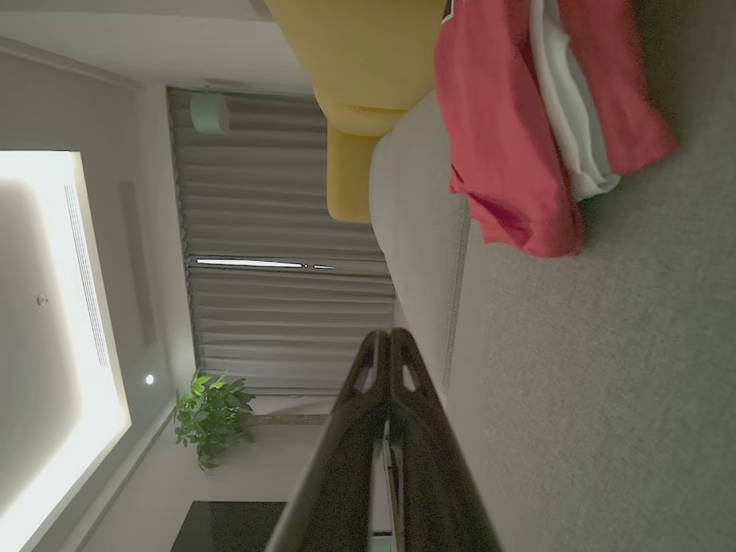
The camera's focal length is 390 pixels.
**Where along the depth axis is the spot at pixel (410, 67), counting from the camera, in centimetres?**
approximately 79.4 cm

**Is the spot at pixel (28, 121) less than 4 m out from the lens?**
yes

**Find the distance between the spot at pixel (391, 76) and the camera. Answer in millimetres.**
approximately 909 mm

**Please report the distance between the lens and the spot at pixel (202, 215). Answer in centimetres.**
approximately 366.9 cm

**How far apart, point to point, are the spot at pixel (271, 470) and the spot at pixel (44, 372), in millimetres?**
approximately 1721 mm

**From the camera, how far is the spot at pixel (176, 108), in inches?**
approximately 134.8 in

